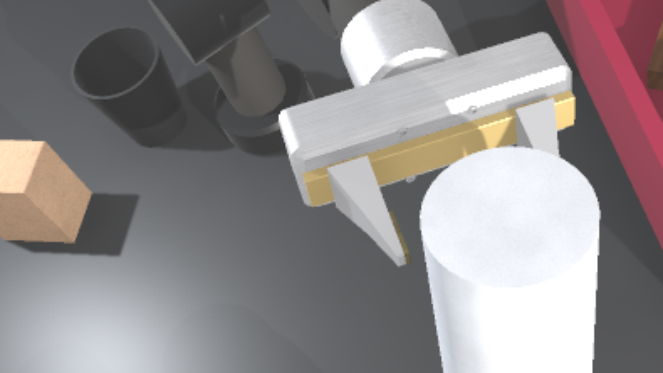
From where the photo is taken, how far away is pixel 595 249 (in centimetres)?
38.0

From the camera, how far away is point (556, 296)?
37.6 centimetres

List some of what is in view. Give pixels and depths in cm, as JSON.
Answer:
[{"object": "mug", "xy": [514, 286], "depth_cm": 36.7}, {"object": "box", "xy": [20, 190], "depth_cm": 84.4}]

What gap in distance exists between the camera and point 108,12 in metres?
1.045

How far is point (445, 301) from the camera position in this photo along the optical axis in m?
0.397

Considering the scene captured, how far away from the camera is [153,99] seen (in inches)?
34.89
